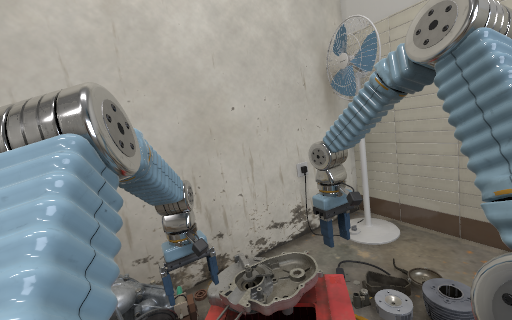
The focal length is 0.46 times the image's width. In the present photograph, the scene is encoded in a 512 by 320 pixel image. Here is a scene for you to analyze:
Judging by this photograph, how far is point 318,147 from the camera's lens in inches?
22.49

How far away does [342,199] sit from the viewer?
59.7cm

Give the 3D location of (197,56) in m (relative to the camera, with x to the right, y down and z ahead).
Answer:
(-0.274, -0.484, 1.133)

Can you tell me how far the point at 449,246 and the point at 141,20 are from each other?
5.794 ft

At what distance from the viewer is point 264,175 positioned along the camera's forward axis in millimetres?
1357

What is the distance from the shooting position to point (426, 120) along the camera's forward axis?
127.0 cm

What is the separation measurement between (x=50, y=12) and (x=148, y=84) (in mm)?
384

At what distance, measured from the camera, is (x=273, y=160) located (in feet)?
4.53

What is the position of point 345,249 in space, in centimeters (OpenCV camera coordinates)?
(48.4, 48.4, 131.0)

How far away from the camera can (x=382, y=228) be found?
1406 mm

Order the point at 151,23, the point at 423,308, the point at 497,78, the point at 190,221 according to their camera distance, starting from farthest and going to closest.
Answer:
the point at 151,23
the point at 423,308
the point at 190,221
the point at 497,78

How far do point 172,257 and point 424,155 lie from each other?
137.2 centimetres

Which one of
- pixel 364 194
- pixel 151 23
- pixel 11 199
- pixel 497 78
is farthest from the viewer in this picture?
pixel 364 194

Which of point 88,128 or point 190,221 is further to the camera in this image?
point 190,221

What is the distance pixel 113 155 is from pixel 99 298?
0.370 feet

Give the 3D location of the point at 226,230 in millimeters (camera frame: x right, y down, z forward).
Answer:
(-154, 368, 1265)

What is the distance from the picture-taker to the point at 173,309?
2.336ft

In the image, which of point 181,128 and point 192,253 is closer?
point 192,253

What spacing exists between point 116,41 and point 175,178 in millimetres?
818

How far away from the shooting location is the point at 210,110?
118.1cm

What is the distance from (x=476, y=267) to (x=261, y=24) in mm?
1510

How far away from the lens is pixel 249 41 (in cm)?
125.9
